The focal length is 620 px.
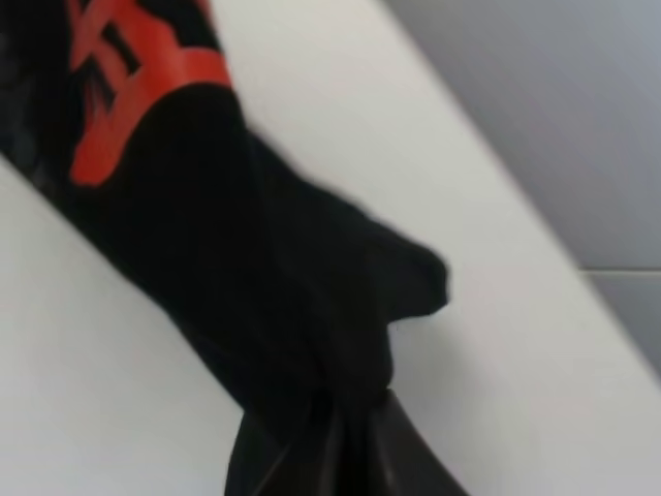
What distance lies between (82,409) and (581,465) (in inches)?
13.78

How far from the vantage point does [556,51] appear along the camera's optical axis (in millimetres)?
470

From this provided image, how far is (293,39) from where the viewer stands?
0.384m

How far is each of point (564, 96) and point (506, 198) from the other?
0.113m

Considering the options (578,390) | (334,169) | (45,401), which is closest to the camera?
(45,401)

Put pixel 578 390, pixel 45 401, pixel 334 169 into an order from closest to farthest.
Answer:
pixel 45 401, pixel 334 169, pixel 578 390

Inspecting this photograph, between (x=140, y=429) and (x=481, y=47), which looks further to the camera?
(x=481, y=47)

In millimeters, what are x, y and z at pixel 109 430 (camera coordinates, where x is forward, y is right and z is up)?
(340, -118, -96)

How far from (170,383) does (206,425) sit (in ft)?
0.105

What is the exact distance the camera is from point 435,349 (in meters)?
0.417

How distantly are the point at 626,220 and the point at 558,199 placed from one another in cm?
6.3

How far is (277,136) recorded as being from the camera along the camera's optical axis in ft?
1.239

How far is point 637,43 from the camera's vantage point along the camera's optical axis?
421 millimetres

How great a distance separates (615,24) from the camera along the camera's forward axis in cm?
42.3

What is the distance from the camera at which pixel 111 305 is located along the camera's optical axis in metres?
0.340

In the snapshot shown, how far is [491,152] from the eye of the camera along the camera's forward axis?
0.440 metres

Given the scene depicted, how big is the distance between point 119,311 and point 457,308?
21.8cm

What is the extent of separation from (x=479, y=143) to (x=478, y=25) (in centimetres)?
12.5

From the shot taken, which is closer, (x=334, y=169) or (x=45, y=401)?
(x=45, y=401)

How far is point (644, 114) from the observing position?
1.485ft

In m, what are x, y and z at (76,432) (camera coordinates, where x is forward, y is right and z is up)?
(0.334, -0.134, -0.095)

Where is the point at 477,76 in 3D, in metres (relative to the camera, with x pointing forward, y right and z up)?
(0.540, 0.128, 0.151)

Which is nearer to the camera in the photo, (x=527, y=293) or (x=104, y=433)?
(x=104, y=433)
